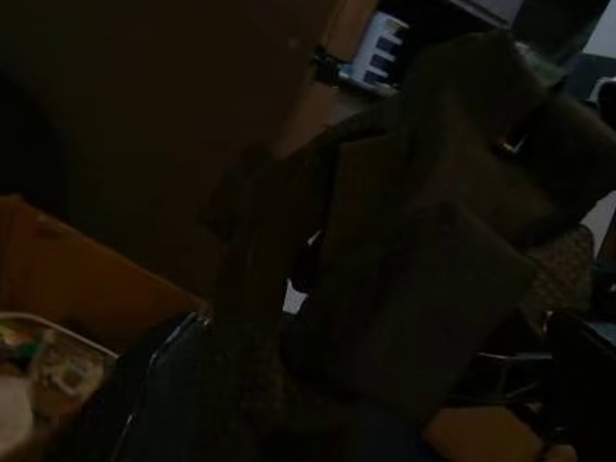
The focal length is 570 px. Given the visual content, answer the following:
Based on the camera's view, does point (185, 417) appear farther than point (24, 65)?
No

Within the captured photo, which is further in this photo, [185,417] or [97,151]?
[97,151]

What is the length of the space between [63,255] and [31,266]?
49 millimetres

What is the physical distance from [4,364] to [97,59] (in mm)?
454

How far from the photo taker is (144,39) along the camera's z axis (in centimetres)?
83.0

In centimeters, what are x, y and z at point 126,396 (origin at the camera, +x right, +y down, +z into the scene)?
(-2.5, 2.3, 7.9)

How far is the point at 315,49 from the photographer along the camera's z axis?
851 mm

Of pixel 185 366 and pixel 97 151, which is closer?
pixel 185 366

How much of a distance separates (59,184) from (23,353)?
303 mm

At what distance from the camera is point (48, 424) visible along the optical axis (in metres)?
0.435

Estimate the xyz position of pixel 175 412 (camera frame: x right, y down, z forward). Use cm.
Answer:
(-2.1, 2.9, 9.1)

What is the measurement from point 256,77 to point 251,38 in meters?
0.055

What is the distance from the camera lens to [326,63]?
33.84 inches

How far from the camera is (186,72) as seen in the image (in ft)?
2.765

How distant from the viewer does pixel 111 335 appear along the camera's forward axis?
2.418ft

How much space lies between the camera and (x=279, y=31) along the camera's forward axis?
0.838 metres

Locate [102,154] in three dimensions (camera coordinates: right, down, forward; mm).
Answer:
(-302, -113, 864)

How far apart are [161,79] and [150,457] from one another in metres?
0.826

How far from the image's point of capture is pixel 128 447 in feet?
0.237

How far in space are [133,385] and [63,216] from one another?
2.824ft

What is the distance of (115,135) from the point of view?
0.858 m
